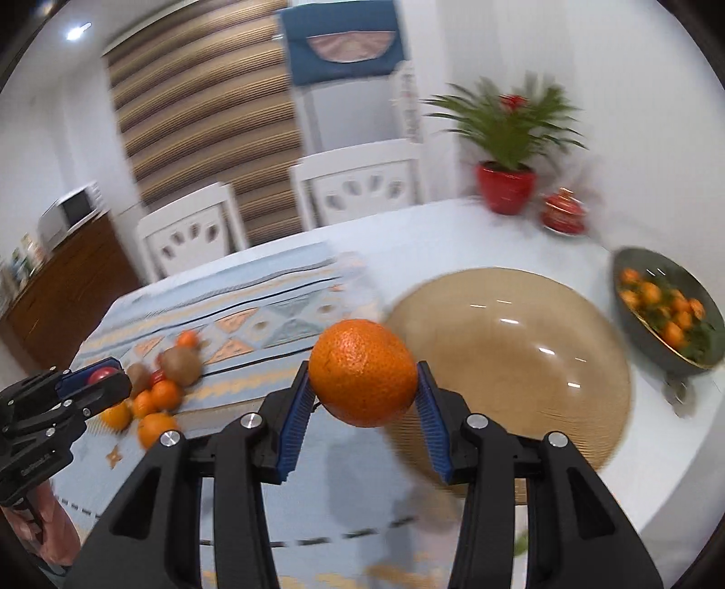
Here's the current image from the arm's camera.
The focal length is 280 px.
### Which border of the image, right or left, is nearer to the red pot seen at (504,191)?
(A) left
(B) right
(B) right

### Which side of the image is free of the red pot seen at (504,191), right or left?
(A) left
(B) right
(A) left

